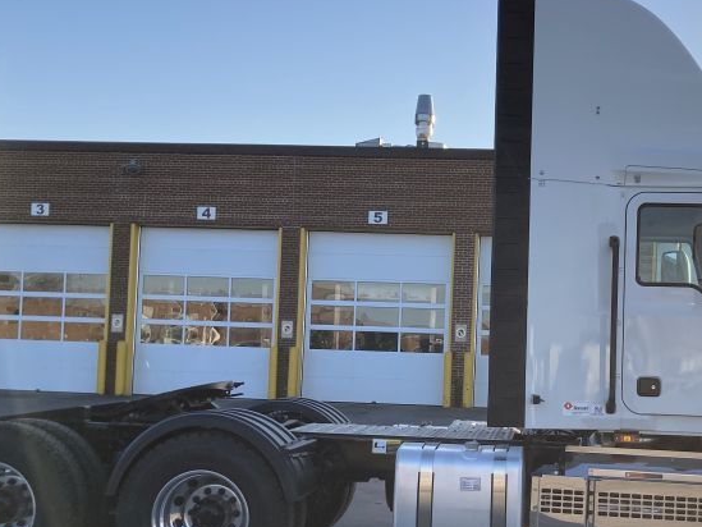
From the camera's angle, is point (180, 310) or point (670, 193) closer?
point (670, 193)

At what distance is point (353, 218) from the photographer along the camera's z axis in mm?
20729

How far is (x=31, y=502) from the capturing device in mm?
5980

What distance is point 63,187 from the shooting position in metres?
22.7

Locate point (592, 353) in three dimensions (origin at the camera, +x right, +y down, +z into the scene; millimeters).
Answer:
(1551, 576, 5233)

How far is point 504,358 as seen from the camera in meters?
5.37

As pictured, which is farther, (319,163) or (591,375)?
(319,163)

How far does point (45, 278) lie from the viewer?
22801 millimetres

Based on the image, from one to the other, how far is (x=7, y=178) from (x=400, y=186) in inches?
401

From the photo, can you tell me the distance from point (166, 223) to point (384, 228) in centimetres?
549

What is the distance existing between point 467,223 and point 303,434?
14688mm

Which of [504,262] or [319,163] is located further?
[319,163]

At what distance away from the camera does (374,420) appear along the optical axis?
53.1ft

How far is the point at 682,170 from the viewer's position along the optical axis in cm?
521

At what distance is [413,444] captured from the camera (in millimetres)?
5591

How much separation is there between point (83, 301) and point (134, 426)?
55.0 ft

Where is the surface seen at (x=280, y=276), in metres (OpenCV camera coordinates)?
(-1.67, 0.35, 20.99)

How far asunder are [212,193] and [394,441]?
16599 millimetres

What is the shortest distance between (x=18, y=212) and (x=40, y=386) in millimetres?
4462

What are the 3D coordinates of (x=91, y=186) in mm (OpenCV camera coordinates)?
(-6420, -1887, 22446)

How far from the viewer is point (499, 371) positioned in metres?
5.36
